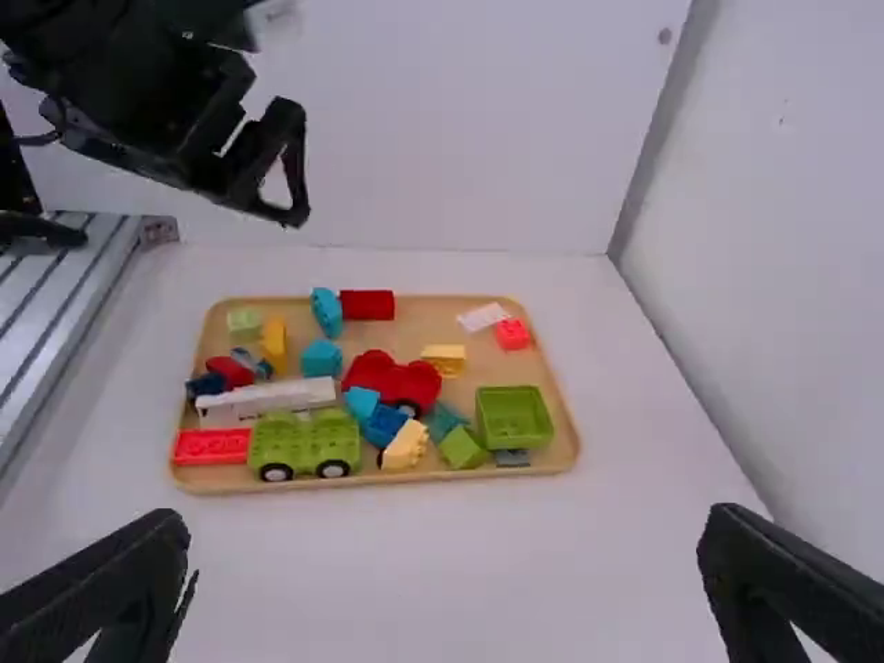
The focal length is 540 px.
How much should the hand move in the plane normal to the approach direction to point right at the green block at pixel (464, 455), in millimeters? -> right by 17 millimeters, down by 237 millimeters
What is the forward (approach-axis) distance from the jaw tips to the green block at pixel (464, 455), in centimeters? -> roughly 32.6 centimeters
